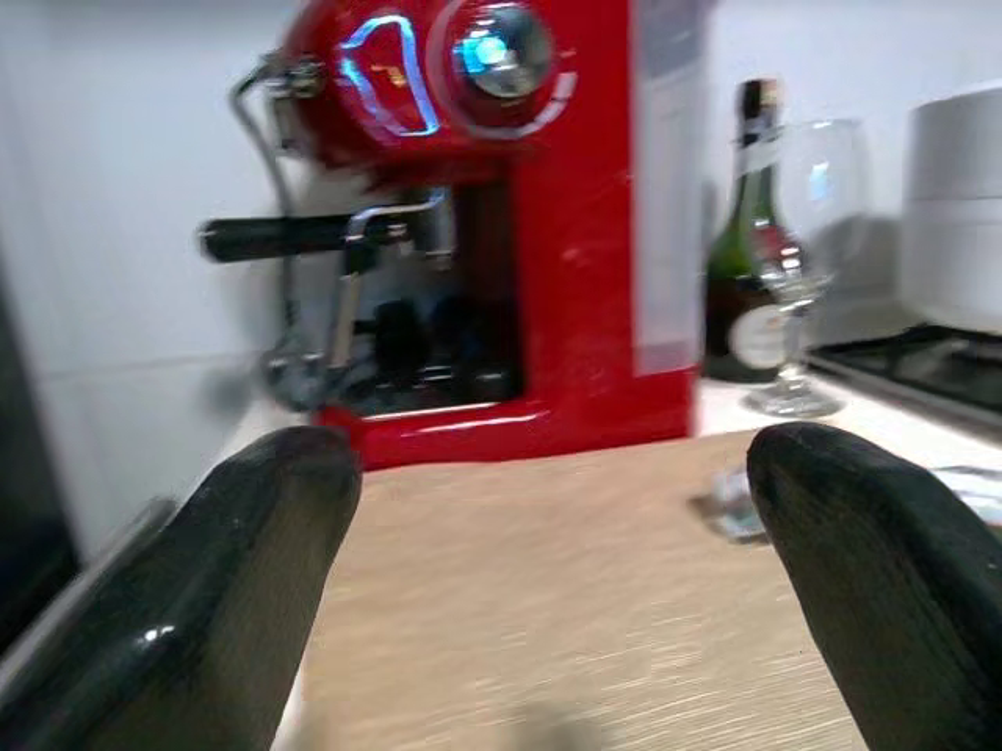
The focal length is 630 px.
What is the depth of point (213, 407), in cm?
56.2
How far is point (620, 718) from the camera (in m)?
0.195
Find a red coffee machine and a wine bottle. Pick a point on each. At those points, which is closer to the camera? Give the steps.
Red coffee machine: at (529, 132), depth ~ 33.5 cm
Wine bottle: at (742, 352), depth ~ 51.8 cm
Depths: 33.5 < 51.8
Answer: red coffee machine
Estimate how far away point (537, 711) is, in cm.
20.0
